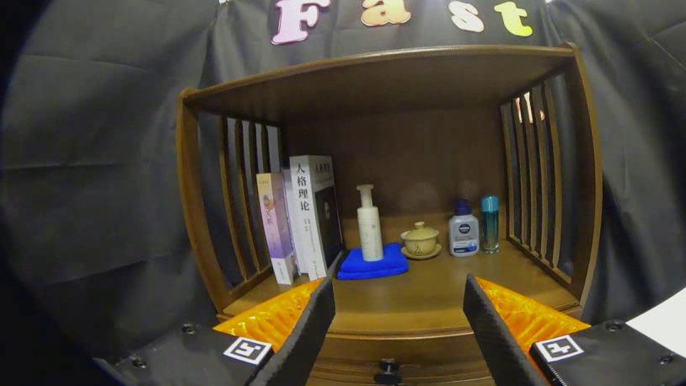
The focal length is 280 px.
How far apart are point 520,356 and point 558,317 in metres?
0.033

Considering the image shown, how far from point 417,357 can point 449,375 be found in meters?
0.084

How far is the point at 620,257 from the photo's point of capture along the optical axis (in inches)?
24.84

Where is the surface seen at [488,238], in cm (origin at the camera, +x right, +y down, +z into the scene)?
(29.7, 11.7, 51.4)

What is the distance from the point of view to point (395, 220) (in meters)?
0.636

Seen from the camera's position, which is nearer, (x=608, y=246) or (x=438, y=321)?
(x=438, y=321)

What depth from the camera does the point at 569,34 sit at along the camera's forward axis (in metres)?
0.816

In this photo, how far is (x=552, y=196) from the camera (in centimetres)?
33.4

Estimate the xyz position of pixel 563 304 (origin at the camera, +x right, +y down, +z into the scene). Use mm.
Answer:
(287, 190, 261)

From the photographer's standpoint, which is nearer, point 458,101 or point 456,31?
point 458,101

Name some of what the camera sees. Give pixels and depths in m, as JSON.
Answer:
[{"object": "lidded cup", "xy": [419, 238], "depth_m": 0.530}, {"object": "drawer", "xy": [388, 349], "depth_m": 0.306}, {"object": "white pump bottle", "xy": [368, 222], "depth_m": 0.544}, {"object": "blue cloth", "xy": [367, 270], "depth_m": 0.497}, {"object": "slim teal bottle", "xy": [490, 222], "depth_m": 0.504}, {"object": "countertop", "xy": [431, 291], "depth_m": 0.411}]

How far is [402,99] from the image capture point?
1.561 feet

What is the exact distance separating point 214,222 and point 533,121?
1.001 meters

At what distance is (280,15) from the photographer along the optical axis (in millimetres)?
1040

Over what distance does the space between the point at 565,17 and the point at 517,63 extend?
1.375 meters

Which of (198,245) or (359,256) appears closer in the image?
(198,245)

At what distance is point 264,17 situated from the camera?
103.5 centimetres

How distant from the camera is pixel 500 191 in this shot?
1.874 feet
